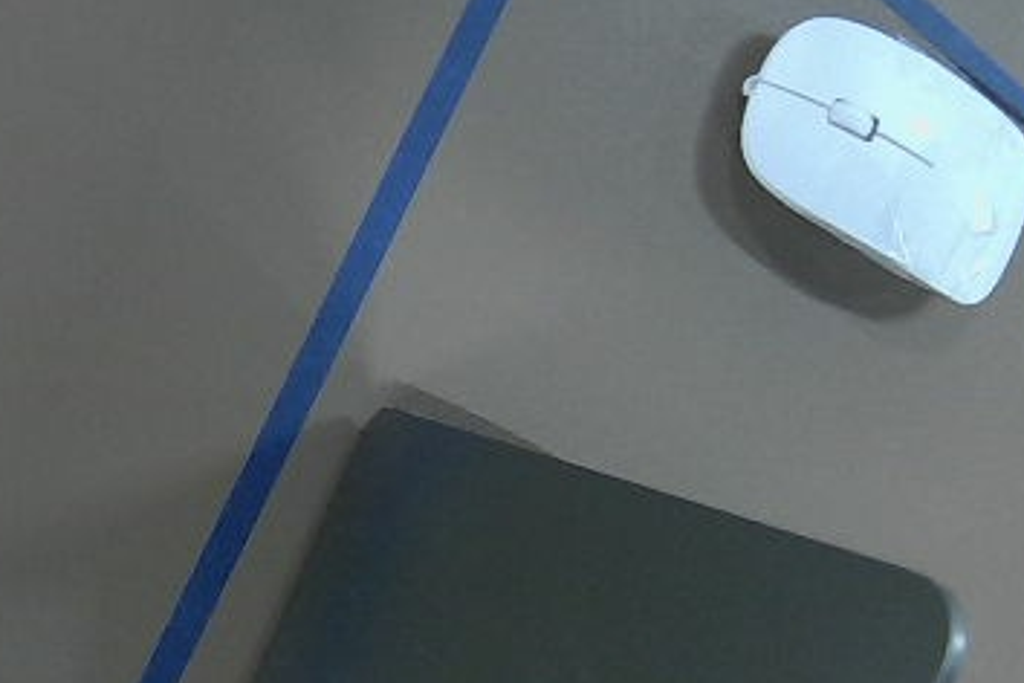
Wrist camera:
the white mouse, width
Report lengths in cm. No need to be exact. 6 centimetres
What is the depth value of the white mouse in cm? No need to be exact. 39 centimetres
